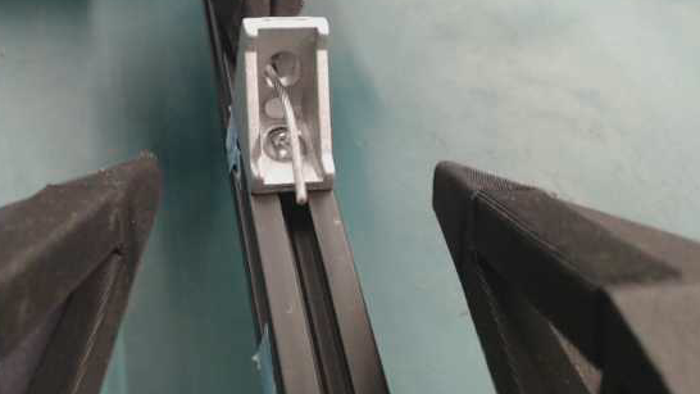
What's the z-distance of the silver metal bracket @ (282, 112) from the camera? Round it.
7in
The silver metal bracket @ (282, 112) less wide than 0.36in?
nope
